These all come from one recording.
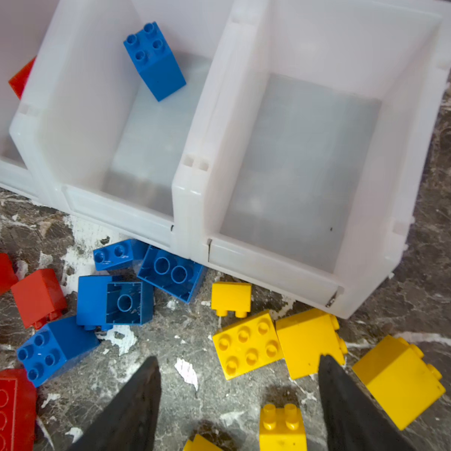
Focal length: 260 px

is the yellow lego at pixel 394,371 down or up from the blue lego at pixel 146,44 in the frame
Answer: down
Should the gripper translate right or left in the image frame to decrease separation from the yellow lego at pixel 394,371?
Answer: right
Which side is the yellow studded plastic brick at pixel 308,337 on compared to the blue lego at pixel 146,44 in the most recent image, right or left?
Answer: right
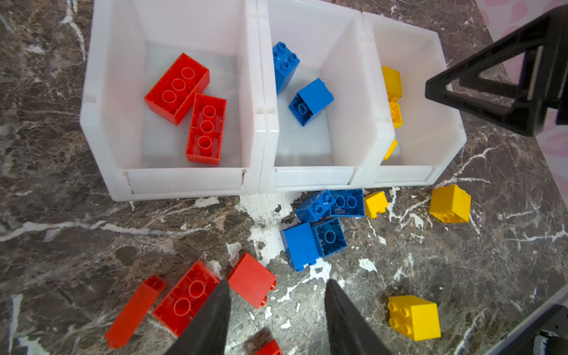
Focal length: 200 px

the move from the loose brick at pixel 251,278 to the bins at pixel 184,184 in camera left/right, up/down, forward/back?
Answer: left 5.5 cm / up 8.6 cm / back 2.1 cm
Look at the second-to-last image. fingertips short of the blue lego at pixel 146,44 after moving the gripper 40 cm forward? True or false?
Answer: false
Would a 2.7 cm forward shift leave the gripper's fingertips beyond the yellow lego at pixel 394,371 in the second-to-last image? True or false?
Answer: false
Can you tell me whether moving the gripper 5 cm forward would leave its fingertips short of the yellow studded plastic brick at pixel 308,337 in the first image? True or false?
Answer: true
